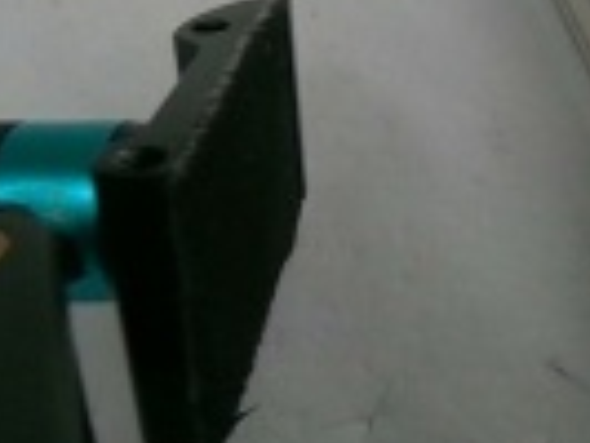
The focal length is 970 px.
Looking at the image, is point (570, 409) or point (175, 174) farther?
point (570, 409)

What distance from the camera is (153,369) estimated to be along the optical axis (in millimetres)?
64

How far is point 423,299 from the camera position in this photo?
0.344ft

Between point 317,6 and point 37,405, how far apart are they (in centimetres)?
8.0

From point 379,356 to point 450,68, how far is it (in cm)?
3.6

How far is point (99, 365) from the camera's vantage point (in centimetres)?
8.5

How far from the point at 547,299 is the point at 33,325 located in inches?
2.49

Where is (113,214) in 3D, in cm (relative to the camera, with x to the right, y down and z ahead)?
(-1.1, -0.1, 6.1)

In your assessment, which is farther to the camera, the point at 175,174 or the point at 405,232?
the point at 405,232

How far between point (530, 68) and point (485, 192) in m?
0.02

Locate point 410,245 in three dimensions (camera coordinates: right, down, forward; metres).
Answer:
(0.013, 0.003, 0.107)

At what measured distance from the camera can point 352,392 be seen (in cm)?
10.2

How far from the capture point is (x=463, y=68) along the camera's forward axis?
11.5 cm

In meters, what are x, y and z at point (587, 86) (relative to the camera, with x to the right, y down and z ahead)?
(0.035, -0.016, 0.112)

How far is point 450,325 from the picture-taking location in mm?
104

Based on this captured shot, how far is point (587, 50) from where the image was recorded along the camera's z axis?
0.367 feet

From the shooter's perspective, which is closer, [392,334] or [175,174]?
[175,174]

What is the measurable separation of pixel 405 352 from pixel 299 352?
0.037 feet

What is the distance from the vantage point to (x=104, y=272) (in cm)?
6.7

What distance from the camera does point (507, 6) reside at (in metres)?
0.12
